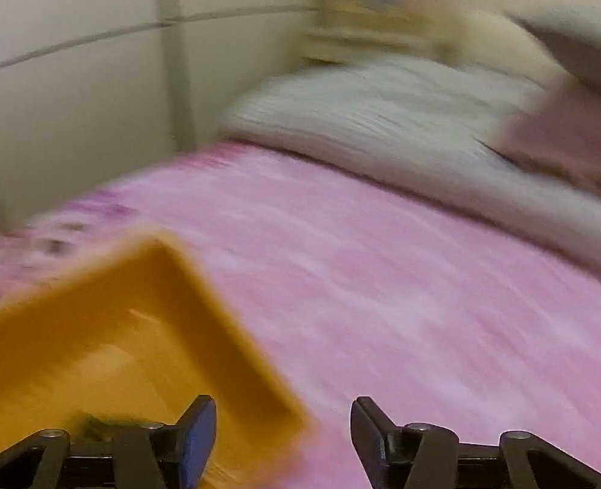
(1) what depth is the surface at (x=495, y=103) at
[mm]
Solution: approximately 922 millimetres
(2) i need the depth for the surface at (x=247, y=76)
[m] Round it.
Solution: approximately 1.99 metres
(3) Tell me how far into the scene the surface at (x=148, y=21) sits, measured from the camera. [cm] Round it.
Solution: approximately 154 centimetres
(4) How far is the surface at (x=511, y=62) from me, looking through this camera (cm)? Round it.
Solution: approximately 148 centimetres
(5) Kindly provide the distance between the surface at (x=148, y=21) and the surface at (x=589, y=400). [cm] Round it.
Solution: approximately 179 centimetres
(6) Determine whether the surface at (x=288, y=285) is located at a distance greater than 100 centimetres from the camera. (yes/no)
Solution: no
